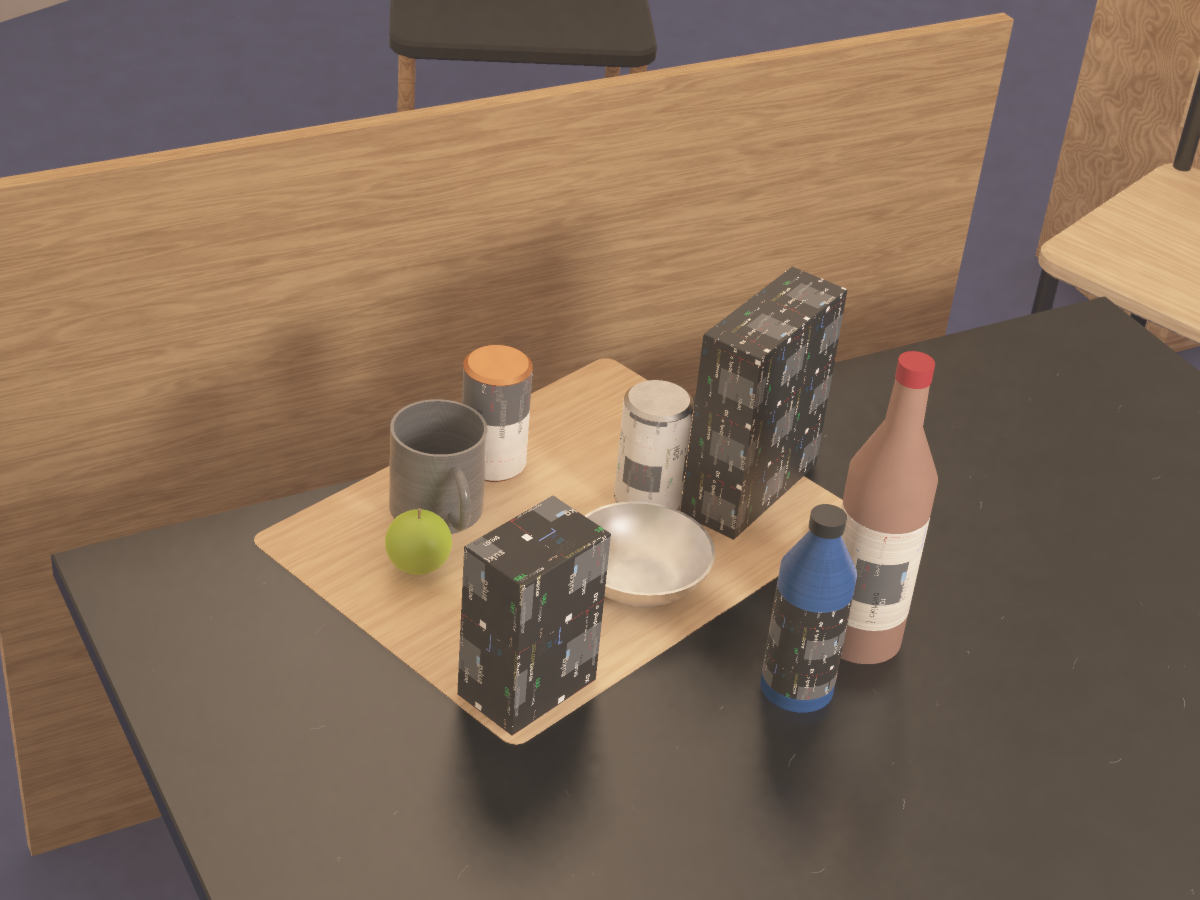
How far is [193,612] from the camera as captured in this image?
1.755m

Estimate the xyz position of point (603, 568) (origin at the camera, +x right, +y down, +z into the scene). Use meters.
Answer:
(0.003, 0.098, 1.643)

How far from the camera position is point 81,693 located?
7.467 feet

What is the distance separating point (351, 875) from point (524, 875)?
0.134 m

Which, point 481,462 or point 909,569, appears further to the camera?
point 481,462

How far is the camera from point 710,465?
1.865 meters

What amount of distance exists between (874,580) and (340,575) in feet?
1.586

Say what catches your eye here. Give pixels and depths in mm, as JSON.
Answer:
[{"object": "bowl", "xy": [653, 553], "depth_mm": 1858}]

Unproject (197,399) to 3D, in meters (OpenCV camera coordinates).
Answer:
(-0.429, -0.054, 2.116)

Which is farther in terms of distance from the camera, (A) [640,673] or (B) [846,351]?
(B) [846,351]

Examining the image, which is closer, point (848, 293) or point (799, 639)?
point (799, 639)

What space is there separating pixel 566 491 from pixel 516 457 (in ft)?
0.194

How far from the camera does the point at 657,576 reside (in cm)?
183.5

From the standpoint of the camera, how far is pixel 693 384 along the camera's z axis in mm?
2460

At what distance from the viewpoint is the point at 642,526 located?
6.115 feet

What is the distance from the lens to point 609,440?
2.006m

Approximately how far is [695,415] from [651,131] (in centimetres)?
47.9

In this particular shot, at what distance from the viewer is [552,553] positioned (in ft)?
5.242
